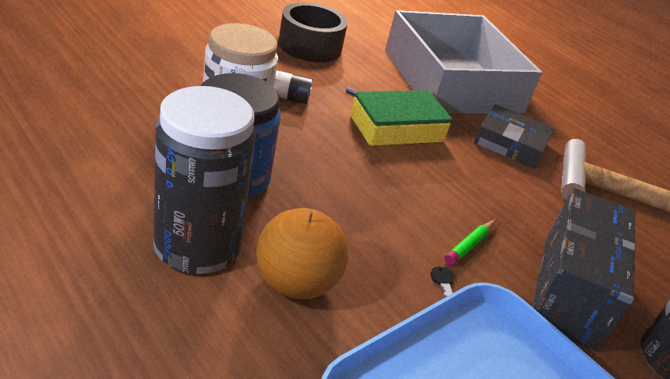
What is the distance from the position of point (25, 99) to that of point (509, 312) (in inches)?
22.46

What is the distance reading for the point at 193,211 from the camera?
0.518 metres

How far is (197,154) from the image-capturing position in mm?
485

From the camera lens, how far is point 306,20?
978 mm

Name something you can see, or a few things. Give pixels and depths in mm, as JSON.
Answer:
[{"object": "battery", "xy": [293, 87], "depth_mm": 810}, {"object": "box", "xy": [587, 268], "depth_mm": 563}, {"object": "marker", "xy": [468, 243], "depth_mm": 655}, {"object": "jar", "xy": [201, 178], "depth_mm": 497}]

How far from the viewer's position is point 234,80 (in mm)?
636

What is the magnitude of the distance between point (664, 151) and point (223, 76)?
0.649 m

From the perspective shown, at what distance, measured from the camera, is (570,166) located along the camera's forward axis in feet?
2.587

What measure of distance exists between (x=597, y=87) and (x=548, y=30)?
0.687 ft

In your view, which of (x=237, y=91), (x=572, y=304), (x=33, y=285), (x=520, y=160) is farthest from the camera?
(x=520, y=160)

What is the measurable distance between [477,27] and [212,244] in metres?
0.654

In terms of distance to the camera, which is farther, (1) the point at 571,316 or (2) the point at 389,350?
(1) the point at 571,316

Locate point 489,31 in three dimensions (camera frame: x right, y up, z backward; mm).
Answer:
(239, 245, -993)

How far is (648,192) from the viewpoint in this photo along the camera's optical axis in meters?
0.782

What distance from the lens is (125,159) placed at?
0.675 metres

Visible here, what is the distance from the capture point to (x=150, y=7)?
96.6 centimetres

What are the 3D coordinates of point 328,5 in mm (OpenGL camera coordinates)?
(-12, 317, -1102)

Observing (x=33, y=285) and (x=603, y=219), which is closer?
(x=33, y=285)
